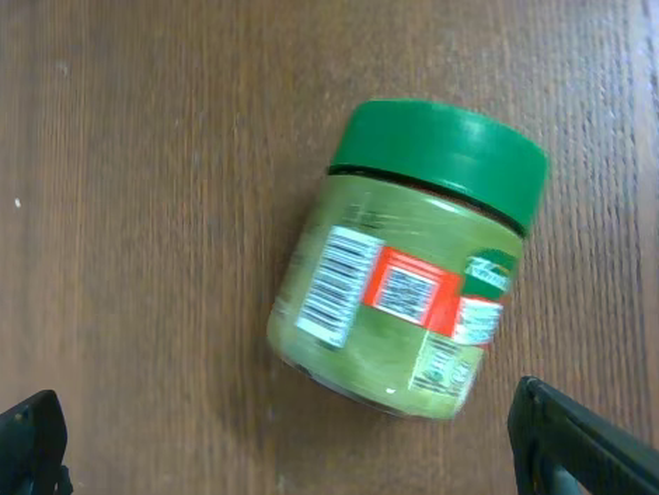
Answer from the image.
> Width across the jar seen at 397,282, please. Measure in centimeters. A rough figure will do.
about 6 centimeters
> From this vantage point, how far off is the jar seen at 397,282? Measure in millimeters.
about 120 millimeters
